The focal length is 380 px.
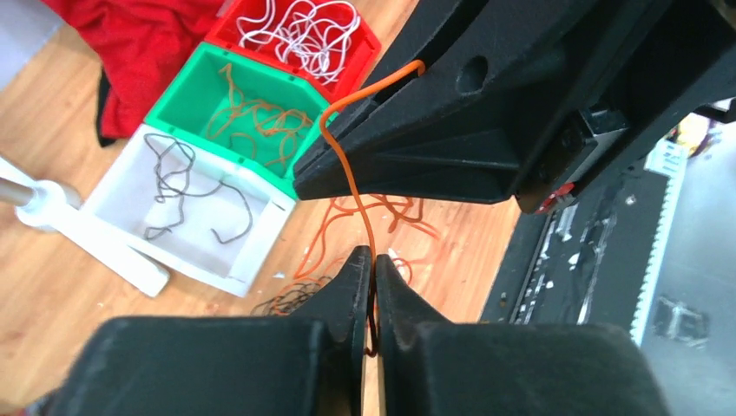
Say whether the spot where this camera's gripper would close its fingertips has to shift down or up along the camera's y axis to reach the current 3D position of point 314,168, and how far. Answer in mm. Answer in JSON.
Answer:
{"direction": "up", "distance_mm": 34}

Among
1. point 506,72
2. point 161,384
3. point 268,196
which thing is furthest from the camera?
point 268,196

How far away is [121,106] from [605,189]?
614mm

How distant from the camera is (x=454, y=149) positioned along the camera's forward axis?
124mm

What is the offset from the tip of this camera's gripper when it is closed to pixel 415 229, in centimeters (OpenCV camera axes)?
(4.9, 0.2, 30.1)

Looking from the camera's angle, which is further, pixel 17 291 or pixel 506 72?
pixel 17 291

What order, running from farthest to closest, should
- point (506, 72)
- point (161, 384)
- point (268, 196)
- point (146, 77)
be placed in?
point (146, 77)
point (268, 196)
point (506, 72)
point (161, 384)

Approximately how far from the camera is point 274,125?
1.590ft

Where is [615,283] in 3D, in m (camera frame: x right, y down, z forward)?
(0.276, 0.082, 0.425)

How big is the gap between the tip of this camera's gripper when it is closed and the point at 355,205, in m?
0.312

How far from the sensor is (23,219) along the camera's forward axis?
1.408 ft

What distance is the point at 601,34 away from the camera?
76 mm

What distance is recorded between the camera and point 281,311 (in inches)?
16.61

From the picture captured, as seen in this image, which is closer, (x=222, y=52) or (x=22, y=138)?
(x=222, y=52)

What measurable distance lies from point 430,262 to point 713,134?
1.339ft

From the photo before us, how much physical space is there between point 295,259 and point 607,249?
0.367 meters

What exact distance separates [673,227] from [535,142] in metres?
0.459

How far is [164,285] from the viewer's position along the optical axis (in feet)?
1.419

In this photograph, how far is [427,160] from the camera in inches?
4.92

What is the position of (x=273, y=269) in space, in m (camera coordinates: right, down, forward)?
(-0.118, 0.068, 0.437)

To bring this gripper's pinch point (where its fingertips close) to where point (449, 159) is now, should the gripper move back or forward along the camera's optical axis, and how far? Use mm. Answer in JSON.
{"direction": "back", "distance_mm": 25}

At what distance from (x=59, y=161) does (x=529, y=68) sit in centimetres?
59.7

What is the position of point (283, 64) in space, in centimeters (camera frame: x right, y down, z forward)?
(-10.5, -16.9, 42.8)

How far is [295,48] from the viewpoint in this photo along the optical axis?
490 millimetres

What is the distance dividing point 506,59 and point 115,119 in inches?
20.81

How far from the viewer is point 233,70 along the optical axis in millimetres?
451
